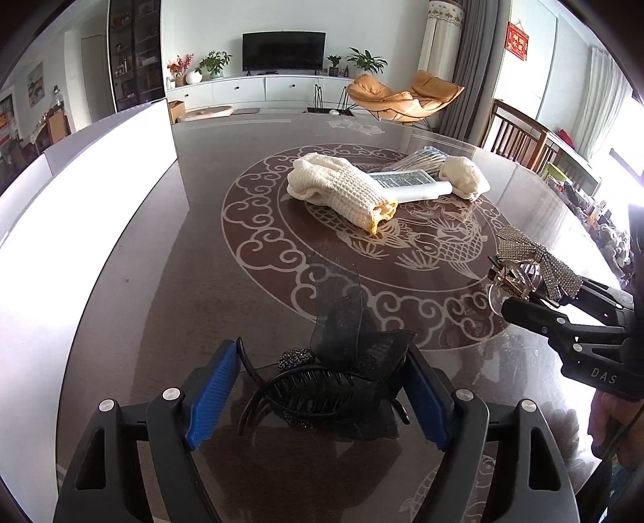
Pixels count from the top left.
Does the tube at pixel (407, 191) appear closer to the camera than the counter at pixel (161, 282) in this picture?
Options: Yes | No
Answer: No
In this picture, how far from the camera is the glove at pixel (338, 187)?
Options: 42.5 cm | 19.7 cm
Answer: 19.7 cm
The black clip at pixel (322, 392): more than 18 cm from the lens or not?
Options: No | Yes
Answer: No
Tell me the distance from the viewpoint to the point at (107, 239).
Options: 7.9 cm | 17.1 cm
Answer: 17.1 cm
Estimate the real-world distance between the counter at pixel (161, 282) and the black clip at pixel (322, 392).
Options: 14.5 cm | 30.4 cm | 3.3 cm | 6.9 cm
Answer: 14.5 cm
